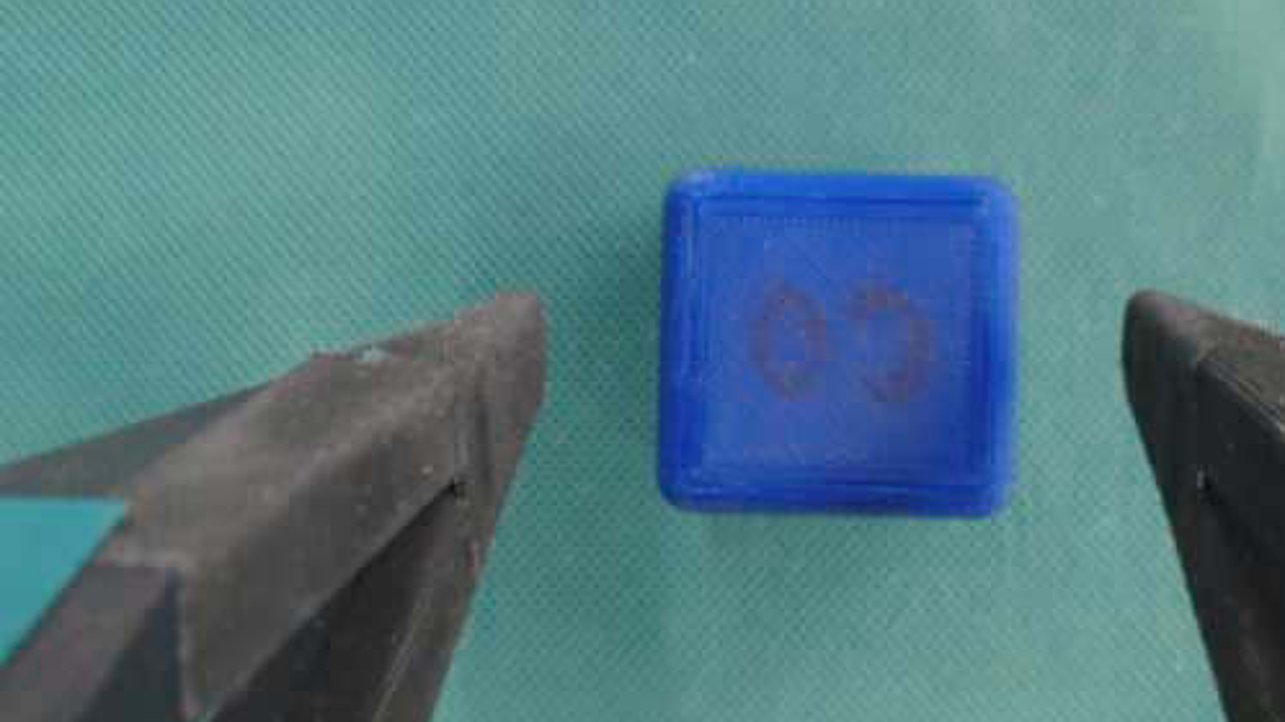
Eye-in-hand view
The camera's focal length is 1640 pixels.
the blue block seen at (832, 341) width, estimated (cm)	3.9
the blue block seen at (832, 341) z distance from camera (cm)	17.8
